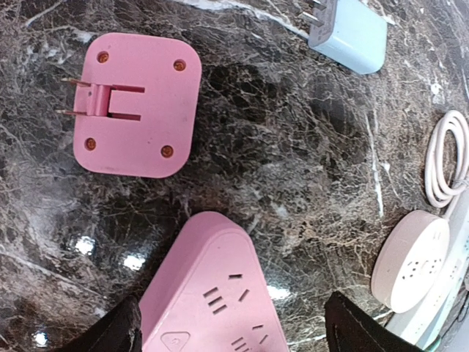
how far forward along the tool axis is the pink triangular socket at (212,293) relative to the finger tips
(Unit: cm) 1.5
